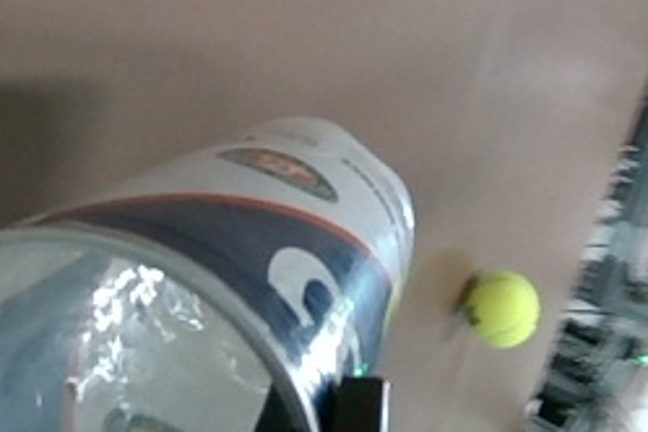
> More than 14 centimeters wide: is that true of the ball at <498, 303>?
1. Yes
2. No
2.
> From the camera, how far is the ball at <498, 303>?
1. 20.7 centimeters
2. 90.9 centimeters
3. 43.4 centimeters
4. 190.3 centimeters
2.
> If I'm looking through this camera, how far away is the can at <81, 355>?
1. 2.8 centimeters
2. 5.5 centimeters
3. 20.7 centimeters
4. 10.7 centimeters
3.
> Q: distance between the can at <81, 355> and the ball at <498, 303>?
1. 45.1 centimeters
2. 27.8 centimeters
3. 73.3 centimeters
3.
